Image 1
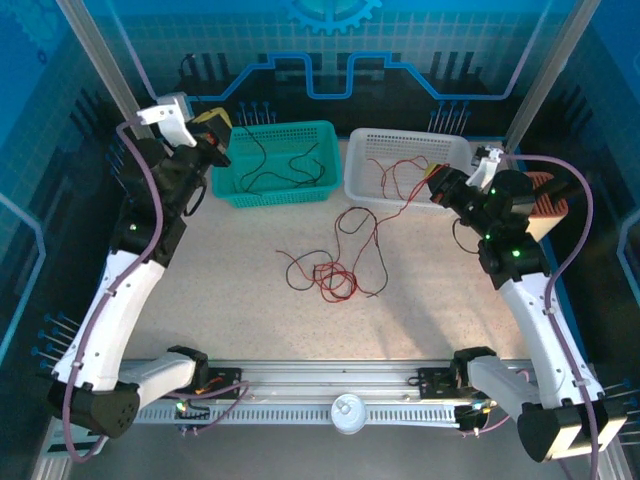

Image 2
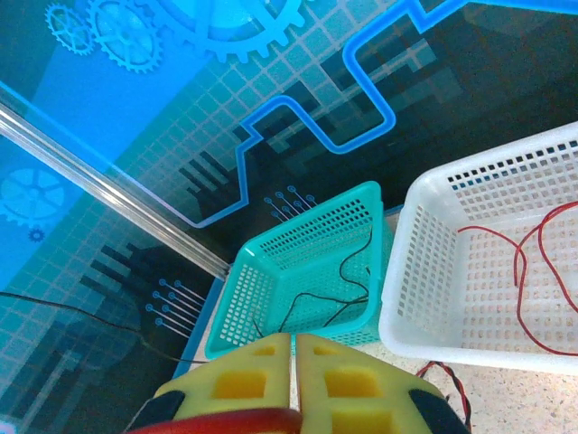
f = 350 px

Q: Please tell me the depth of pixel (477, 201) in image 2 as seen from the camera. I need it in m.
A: 0.478
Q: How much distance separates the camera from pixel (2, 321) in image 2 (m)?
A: 0.673
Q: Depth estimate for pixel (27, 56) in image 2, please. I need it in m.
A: 0.638
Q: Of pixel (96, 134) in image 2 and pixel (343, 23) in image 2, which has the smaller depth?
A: pixel (343, 23) in image 2
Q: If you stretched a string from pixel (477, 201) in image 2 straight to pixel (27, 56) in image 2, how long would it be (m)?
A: 0.799
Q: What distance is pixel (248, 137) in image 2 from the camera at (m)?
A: 0.653
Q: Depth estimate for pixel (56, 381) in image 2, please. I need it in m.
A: 0.705
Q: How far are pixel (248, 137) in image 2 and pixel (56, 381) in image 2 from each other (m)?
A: 0.620
